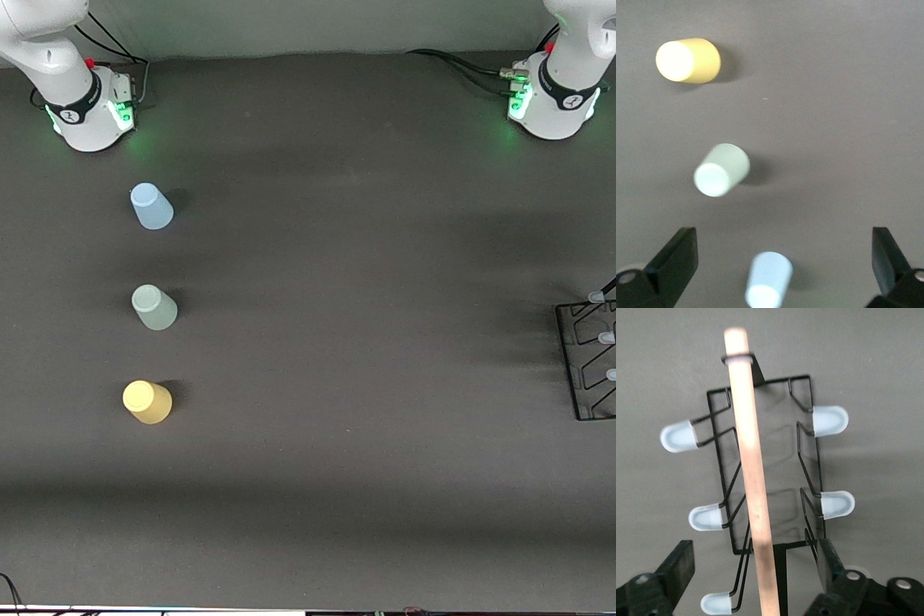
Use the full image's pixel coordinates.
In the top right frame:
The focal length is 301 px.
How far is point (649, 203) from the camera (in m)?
0.571
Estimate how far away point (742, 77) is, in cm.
50.3
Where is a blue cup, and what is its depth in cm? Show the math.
Location: (768, 282)
Opposite edges: (748, 276), (787, 289)
Span in pixels = sqrt((787 - 748)**2 + (289 - 276)**2) = 41 px
True span ~ 7.3 cm
Distance from the camera = focal length * true span / span in pixels = 301 * 7.3 / 41 = 53.6 cm
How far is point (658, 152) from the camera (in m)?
0.546
